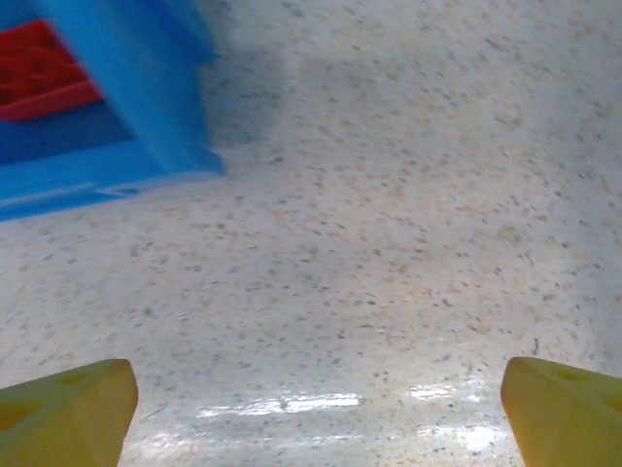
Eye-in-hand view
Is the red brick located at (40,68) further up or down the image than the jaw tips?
Up
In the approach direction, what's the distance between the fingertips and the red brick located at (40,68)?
Roughly 11.3 cm
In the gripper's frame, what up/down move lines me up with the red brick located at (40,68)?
6.5 cm up
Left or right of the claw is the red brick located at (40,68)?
Left
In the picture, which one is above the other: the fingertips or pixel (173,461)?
The fingertips
